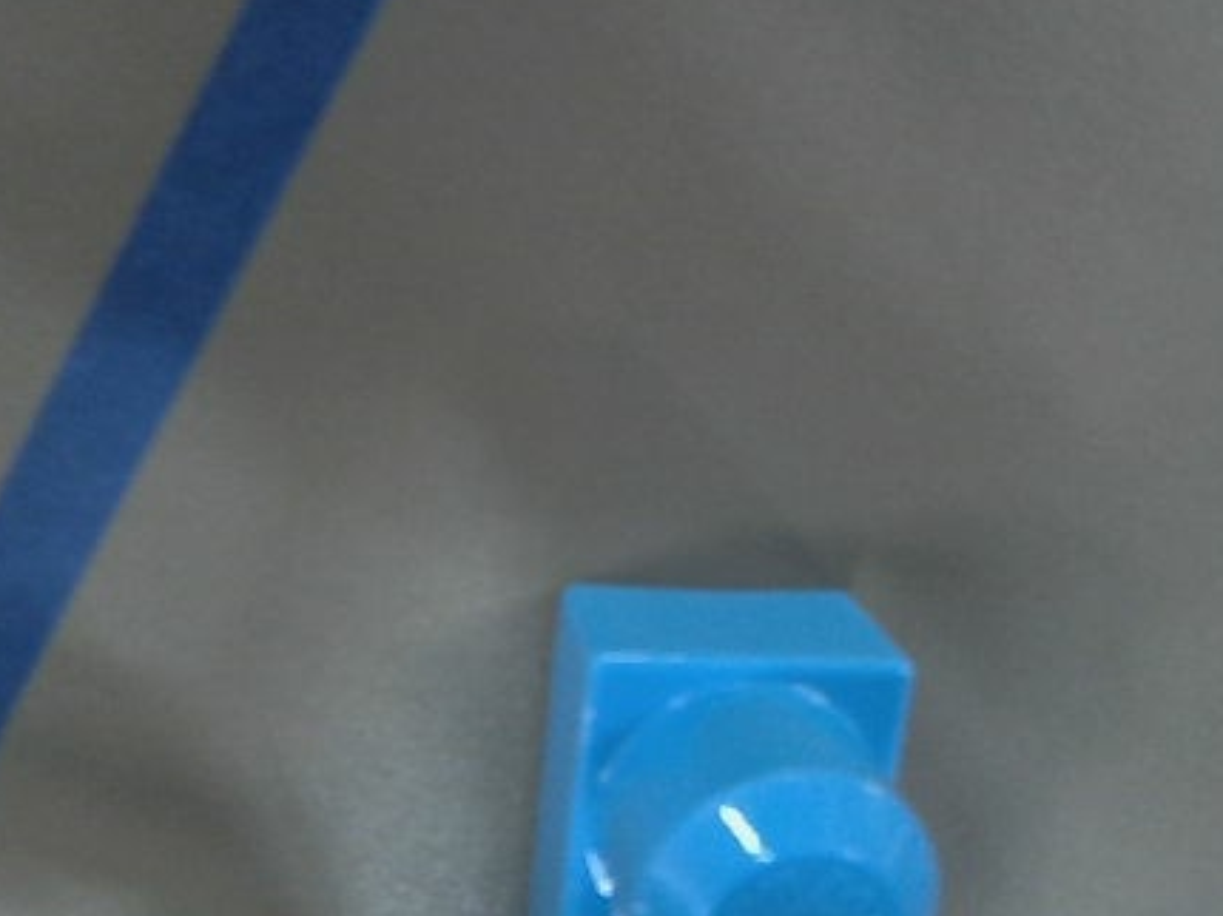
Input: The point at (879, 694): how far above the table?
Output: 1.8 cm
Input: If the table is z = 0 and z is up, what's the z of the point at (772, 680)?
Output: 1.7 cm
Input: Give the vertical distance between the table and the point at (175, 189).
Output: 0.0 cm
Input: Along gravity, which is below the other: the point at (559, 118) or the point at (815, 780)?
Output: the point at (559, 118)
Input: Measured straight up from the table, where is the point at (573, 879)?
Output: 1.9 cm
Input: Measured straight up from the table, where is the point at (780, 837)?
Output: 3.5 cm
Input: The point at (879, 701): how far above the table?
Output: 1.8 cm
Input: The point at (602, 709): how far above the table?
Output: 1.7 cm
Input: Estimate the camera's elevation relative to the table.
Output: 12.4 cm
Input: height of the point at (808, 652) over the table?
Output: 1.5 cm
